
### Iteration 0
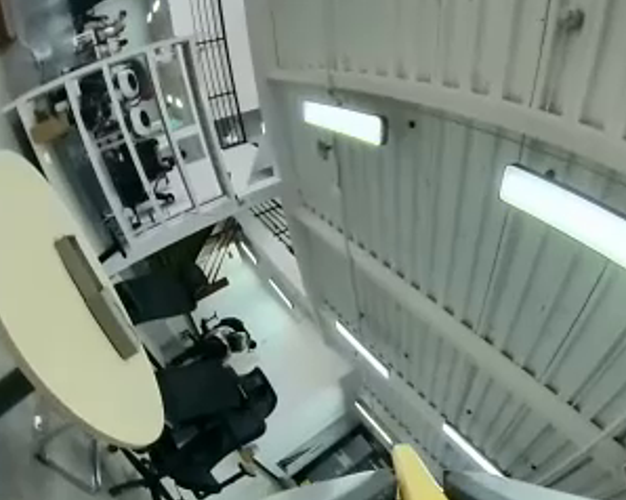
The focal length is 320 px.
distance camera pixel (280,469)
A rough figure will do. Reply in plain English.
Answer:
Relative to the camera, pixel (280,469) sits at a depth of 18 feet.

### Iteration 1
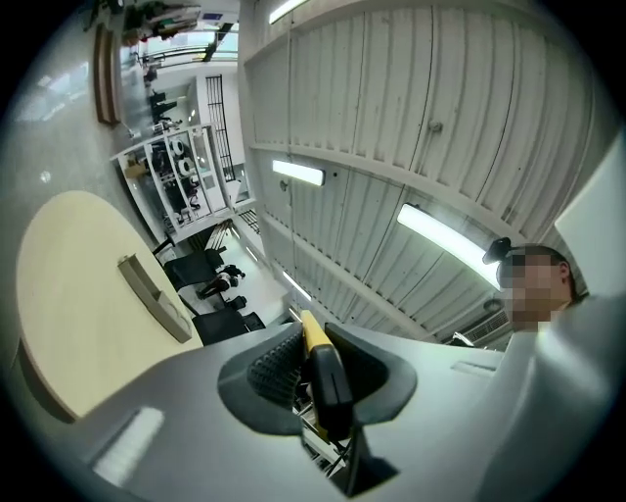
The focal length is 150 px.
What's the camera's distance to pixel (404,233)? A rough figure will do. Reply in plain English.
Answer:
Relative to the camera, pixel (404,233) sits at a depth of 5 feet.
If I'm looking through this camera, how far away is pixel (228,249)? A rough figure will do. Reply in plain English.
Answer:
From the viewpoint of this photo, pixel (228,249) is 21 feet away.
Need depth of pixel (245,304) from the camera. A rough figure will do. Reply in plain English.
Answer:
Measured from the camera, pixel (245,304) is 17 feet away.
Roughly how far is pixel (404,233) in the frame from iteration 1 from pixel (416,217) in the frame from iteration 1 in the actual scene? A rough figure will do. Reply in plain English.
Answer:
The estimated distance from pixel (416,217) in the frame from iteration 1 to pixel (404,233) in the frame from iteration 1 is 2 feet.
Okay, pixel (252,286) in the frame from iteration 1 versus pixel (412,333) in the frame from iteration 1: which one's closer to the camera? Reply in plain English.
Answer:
Comparing pixel (252,286) in the frame from iteration 1 with pixel (412,333) in the frame from iteration 1, the nearer to the camera is pixel (412,333) in the frame from iteration 1.
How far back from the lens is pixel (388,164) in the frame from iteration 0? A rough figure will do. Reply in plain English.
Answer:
The depth of pixel (388,164) in the frame from iteration 0 is 9 feet.
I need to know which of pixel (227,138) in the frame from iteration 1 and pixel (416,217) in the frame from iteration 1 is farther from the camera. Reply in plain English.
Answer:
Looking at pixel (227,138) in the frame from iteration 1 and pixel (416,217) in the frame from iteration 1, the one further back is pixel (227,138) in the frame from iteration 1.
